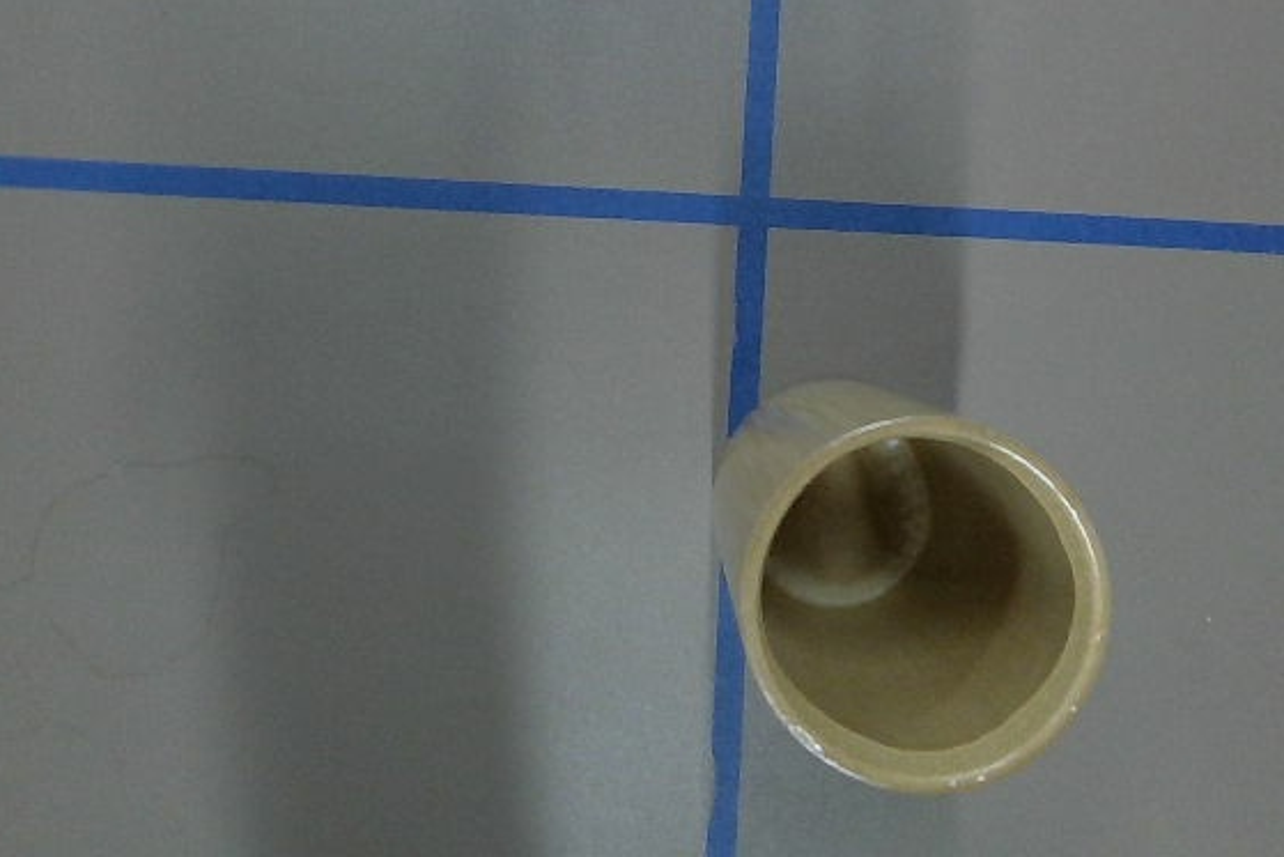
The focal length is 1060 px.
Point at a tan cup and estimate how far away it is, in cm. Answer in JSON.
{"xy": [915, 568], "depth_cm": 34.7}
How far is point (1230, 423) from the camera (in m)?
0.367
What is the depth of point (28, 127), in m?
0.343
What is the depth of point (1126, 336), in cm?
36.5
